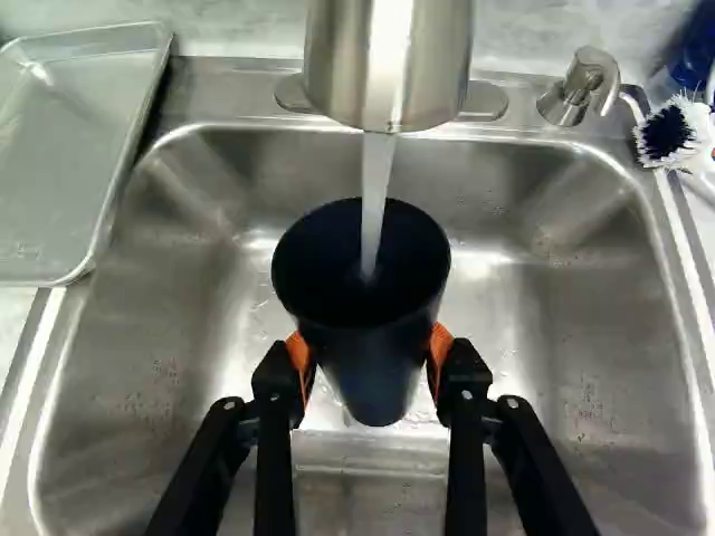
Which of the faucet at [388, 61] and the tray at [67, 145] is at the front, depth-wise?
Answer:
The faucet.
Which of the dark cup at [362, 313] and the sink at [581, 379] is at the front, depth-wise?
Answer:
The dark cup.
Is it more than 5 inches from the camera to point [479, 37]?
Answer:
Yes.
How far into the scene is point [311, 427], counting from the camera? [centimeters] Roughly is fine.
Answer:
39 centimeters.
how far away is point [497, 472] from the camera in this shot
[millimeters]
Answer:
349 millimeters.
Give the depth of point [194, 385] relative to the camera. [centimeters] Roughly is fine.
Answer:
35 centimeters.
